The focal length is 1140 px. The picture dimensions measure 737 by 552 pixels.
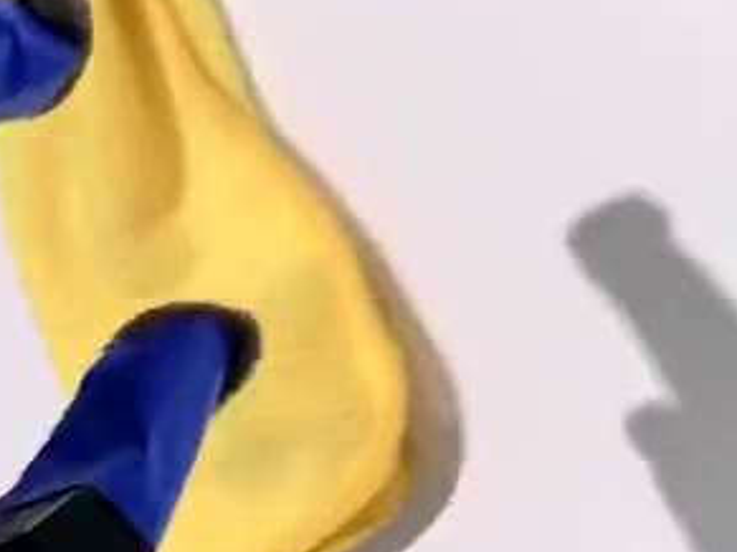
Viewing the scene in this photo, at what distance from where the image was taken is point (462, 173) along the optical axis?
0.23 m

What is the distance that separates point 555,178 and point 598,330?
2.9cm

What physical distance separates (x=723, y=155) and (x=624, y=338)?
0.04m

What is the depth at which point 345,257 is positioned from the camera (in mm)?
240

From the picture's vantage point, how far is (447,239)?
0.23 metres

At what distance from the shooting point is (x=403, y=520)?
247 millimetres

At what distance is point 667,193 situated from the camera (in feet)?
0.65

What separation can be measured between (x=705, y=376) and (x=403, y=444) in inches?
2.61

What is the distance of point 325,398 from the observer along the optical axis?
0.24 m

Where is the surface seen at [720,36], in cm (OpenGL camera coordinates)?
(5.7, 3.9, -18.8)

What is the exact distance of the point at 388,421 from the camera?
0.23 meters

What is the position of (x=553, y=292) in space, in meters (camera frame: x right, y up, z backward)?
(0.034, -0.003, -0.215)

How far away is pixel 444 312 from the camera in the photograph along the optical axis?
23.3 centimetres

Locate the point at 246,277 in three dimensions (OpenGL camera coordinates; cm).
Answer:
(-2.7, 0.0, -25.7)

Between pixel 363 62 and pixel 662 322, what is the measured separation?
0.269ft

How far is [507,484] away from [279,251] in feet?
0.23

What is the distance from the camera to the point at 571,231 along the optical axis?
8.29 inches
